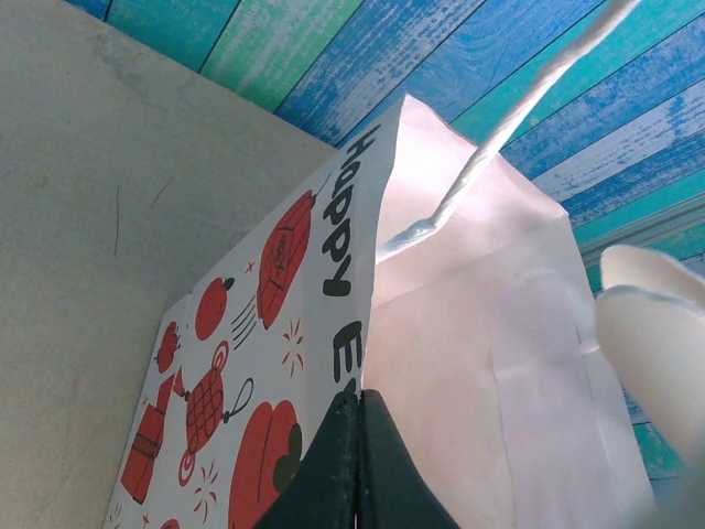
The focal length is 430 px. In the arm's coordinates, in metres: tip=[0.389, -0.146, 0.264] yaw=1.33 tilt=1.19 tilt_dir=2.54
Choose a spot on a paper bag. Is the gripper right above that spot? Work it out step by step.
Paper bag: at (512, 421)
Going straight down, the gripper lands at: (83, 495)
Error right in the image ≈ 0.111 m
Error up in the image ≈ 0.019 m
Image right, in the arm's axes = (cos(yaw), sin(yaw)) = (cos(1.33), sin(1.33)) = (0.238, 0.971)
Image up, in the arm's axes = (-sin(yaw), cos(yaw)) = (-0.971, 0.238)
Move = error right × image right + error up × image up = 0.111 × (0.238, 0.971) + 0.019 × (-0.971, 0.238) = (0.008, 0.112) m
Goal = tip + move = (0.389, -0.146) + (0.008, 0.112) = (0.397, -0.034) m
Length of the move = √(0.008² + 0.112²) = 0.112 m
Lined up (within 0.02 m)? 0.112 ≥ 0.02, so no
